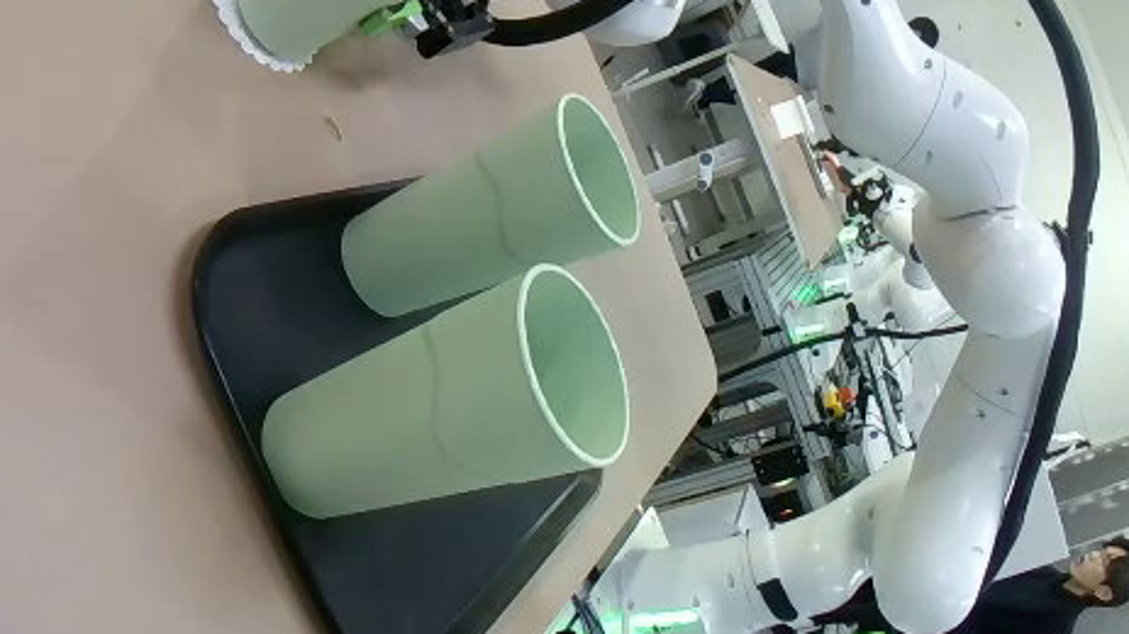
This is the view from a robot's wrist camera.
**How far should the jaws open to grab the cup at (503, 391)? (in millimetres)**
69 mm, roughly.

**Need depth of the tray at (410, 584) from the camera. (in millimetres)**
About 444 mm from the camera.

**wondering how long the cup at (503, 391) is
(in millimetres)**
I'd say 168 mm.

